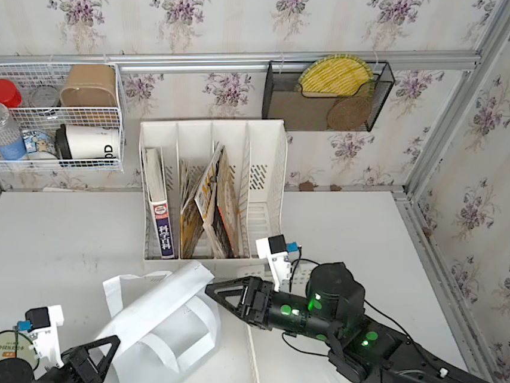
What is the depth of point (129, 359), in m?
0.69
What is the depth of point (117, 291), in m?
0.64
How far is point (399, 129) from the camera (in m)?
1.13
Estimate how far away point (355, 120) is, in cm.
100.8
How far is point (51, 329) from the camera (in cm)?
62.9
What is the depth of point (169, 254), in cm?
98.5
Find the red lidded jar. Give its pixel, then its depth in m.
(4, 91), 0.930 m
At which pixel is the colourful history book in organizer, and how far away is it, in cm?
(226, 227), 96.3 cm
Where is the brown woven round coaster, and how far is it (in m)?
(344, 113), 0.988 m
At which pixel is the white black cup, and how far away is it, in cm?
(74, 142), 95.1 cm
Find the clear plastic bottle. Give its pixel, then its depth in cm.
(3, 136), 92.9 cm
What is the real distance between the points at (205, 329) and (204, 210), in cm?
27.1
